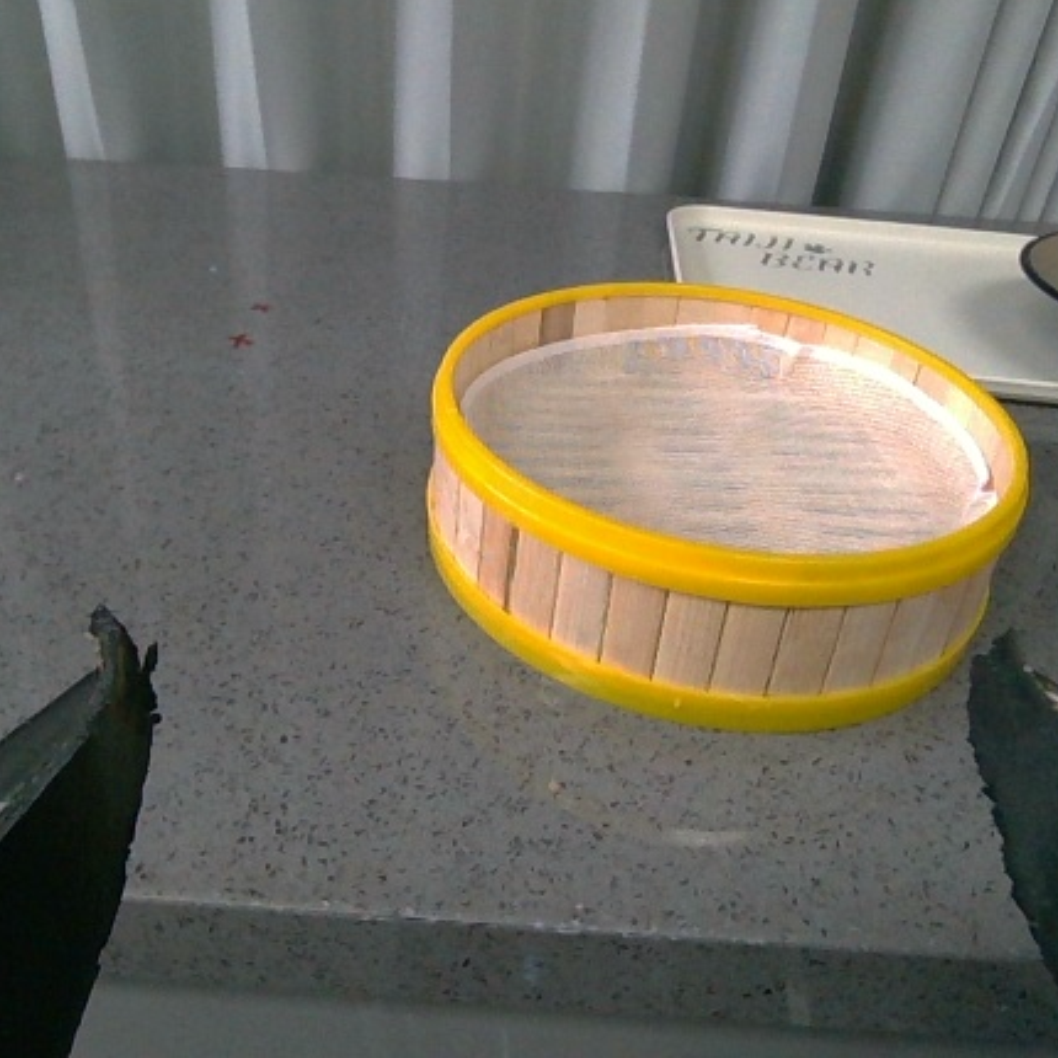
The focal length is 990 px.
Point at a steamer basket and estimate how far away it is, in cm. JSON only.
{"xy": [680, 628], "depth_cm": 29.5}
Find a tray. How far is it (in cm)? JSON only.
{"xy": [965, 306], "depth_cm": 64.9}
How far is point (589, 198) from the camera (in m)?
0.801
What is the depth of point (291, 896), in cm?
25.7
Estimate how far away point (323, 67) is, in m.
0.791
